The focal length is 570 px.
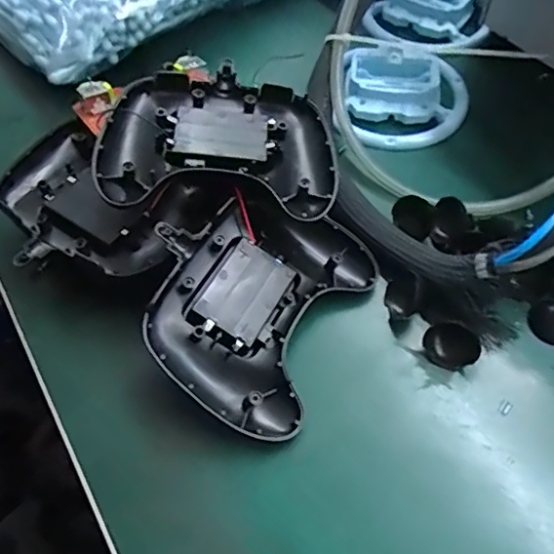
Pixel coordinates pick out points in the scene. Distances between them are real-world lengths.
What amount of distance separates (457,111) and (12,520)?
659 millimetres

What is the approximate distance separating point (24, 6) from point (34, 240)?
0.213 metres

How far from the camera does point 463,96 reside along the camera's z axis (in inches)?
15.61

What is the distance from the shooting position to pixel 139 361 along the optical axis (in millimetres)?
288

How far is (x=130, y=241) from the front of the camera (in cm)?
30.1

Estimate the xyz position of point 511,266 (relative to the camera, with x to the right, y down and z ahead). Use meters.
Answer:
(0.115, -0.005, 0.276)

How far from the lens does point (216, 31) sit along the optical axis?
1.474ft

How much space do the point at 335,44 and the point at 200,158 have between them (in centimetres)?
13.4

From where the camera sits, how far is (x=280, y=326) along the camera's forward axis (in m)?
0.288

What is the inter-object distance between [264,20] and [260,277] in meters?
0.277

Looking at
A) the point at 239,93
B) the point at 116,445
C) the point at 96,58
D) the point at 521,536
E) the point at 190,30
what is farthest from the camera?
the point at 190,30

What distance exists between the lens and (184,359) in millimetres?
269

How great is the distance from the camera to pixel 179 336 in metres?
0.274

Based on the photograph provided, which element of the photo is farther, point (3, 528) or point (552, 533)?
point (3, 528)

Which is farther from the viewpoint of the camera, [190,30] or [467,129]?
[190,30]

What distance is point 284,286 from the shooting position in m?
0.296

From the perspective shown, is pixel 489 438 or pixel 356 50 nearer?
pixel 489 438

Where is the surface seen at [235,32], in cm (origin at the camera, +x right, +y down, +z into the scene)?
(-3.4, -19.9, 46.0)

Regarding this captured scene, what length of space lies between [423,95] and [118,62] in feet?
0.708

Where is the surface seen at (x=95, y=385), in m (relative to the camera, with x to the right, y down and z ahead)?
(-0.092, 0.055, 0.285)

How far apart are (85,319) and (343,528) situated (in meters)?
0.168

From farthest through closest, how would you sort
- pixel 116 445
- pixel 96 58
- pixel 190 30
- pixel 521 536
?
pixel 190 30 → pixel 96 58 → pixel 116 445 → pixel 521 536

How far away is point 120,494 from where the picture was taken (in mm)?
259
